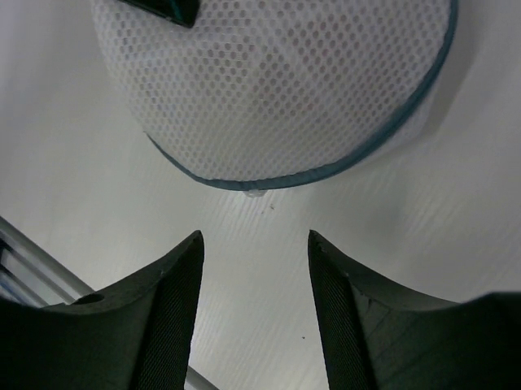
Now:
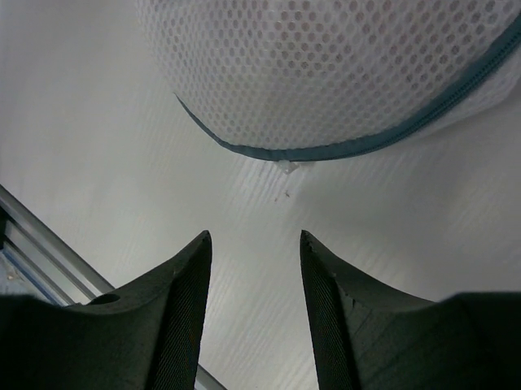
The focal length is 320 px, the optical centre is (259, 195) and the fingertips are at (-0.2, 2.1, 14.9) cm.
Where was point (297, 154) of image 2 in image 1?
[267, 184]
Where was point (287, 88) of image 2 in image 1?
[264, 129]
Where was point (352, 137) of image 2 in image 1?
[314, 167]
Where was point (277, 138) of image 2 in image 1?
[249, 171]
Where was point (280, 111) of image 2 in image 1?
[254, 148]
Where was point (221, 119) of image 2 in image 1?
[198, 157]
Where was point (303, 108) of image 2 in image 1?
[276, 145]
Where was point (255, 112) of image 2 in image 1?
[231, 150]
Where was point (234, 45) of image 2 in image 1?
[216, 94]
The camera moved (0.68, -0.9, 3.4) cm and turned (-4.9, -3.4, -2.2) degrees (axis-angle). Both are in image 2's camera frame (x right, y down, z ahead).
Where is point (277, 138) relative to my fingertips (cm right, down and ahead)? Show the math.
In image 1: (249, 171)
Lens distortion: small
With the camera's turn undone = (249, 171) rotated by (4.9, 3.4, 2.2) degrees = (269, 143)
Disparity in x = 269 - 277 = -8 px, too small to triangulate
Depth by eye: about 15.1 cm
Right of the camera = (x - centre x) * depth / focal length = (277 - 259) * 15.1 / 320 = 0.8 cm
Down from the camera = (y - centre y) * depth / focal length = (138 - 195) * 15.1 / 320 = -2.7 cm
From the fingertips = (right, down, depth) - fingertips = (0.8, -2.7, 15.1) - (-0.2, 2.1, 14.9) = (1.0, -4.8, 0.2) cm
Would closing now pinch that exact spot? no
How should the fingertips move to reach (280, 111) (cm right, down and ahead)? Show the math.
In image 1: (254, 148)
Lens distortion: small
With the camera's turn undone = (254, 148) rotated by (4.9, 3.4, 2.2) degrees = (275, 120)
Disparity in y = 120 - 111 = 9 px, too small to triangulate
Depth by eye: about 14.2 cm
Right of the camera = (x - centre x) * depth / focal length = (280 - 259) * 14.2 / 320 = 0.9 cm
Down from the camera = (y - centre y) * depth / focal length = (111 - 195) * 14.2 / 320 = -3.7 cm
From the fingertips = (right, down, depth) - fingertips = (0.9, -3.7, 14.2) - (-0.2, 2.1, 14.9) = (1.1, -5.8, -0.7) cm
Would closing now pinch that exact spot? no
